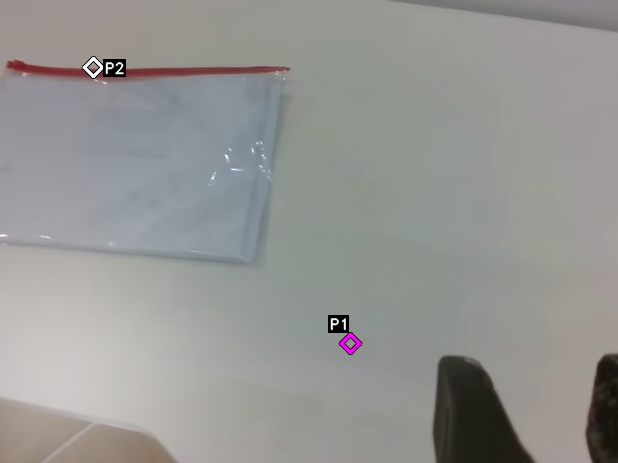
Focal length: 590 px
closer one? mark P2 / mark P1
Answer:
mark P1
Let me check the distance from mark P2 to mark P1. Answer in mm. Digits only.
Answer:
429
